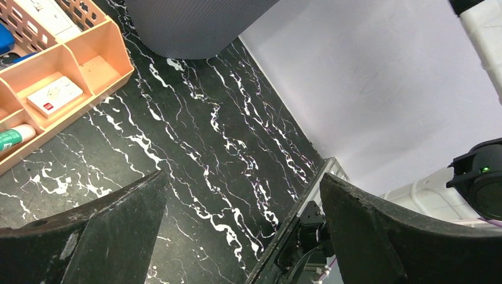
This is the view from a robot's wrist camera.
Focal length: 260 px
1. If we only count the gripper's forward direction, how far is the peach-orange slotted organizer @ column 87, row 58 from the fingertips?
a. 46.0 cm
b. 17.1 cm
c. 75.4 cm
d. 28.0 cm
d.
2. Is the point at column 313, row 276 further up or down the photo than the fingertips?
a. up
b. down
b.
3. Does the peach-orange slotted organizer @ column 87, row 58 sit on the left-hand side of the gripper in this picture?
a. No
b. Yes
b.
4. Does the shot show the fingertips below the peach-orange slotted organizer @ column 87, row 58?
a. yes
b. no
a.
